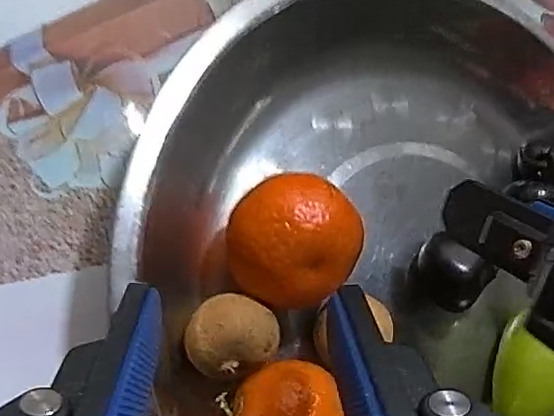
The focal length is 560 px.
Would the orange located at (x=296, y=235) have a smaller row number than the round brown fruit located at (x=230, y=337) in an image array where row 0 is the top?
Yes
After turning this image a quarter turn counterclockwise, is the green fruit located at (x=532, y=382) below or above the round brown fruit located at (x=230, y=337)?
Above
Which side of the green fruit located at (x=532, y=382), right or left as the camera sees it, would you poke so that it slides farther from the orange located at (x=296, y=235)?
Left
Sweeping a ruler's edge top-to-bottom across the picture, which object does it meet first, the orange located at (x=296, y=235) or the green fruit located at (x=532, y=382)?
The orange
